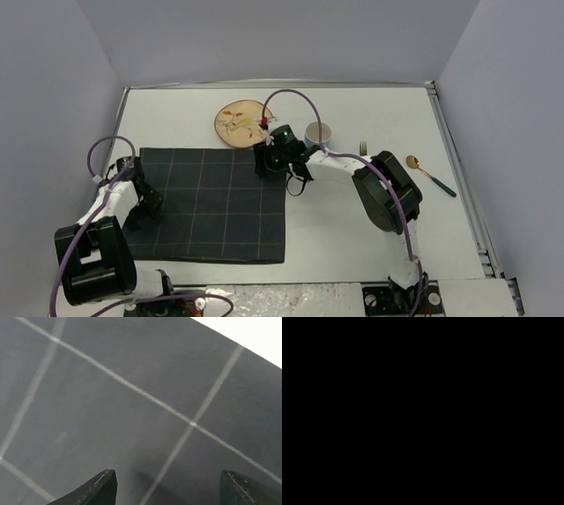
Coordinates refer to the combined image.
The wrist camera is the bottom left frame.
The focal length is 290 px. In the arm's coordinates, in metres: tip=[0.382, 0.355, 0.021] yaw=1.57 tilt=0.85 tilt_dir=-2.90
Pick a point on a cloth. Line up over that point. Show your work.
Cloth: at (118, 370)
Where the gripper would land: (171, 473)
Error right in the picture: about -0.029 m
Error up in the picture: about 0.056 m
Picture right, in the arm's axes = (cos(yaw), sin(yaw)) = (cos(1.57), sin(1.57)) = (0.001, 1.000)
Picture up, in the arm's axes = (-sin(yaw), cos(yaw)) = (-1.000, 0.001)
Move = error right * picture right + error up * picture up = -0.029 * (0.001, 1.000) + 0.056 * (-1.000, 0.001) = (-0.056, -0.029) m
Goal = tip + move = (0.382, 0.355) + (-0.056, -0.029) = (0.326, 0.326) m
Length of the move = sqrt((-0.056)^2 + (-0.029)^2) = 0.063 m
Already lined up (within 0.02 m)? 0.063 >= 0.02, so no
